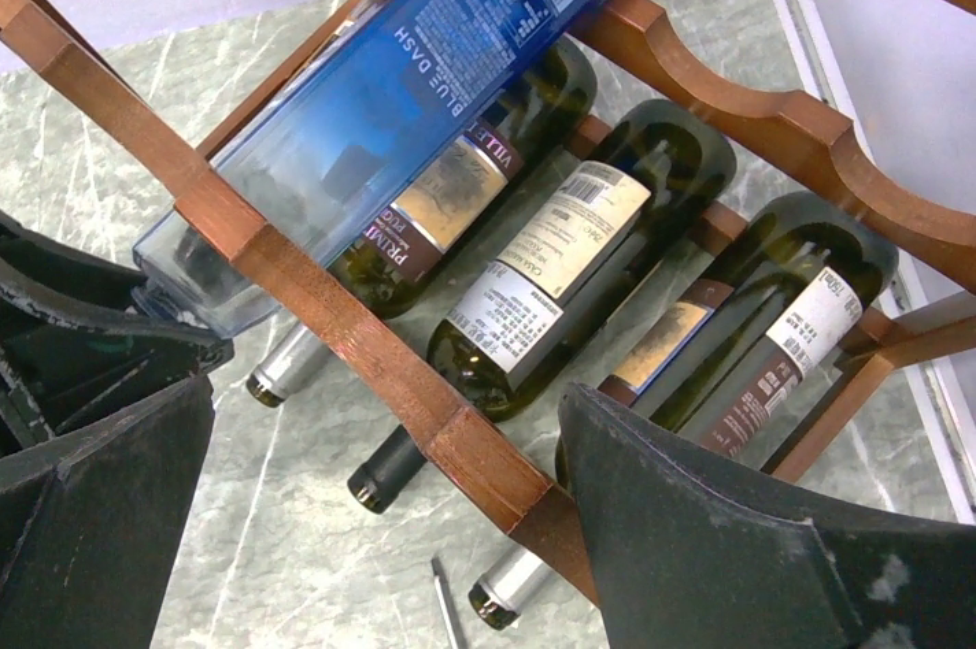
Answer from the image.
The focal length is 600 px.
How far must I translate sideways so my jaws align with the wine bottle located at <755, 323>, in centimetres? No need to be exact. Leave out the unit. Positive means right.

18

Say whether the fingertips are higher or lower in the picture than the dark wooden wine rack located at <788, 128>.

lower

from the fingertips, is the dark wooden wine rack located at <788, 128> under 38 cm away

yes

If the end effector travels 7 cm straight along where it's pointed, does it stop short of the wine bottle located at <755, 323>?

yes

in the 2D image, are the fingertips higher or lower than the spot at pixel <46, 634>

higher

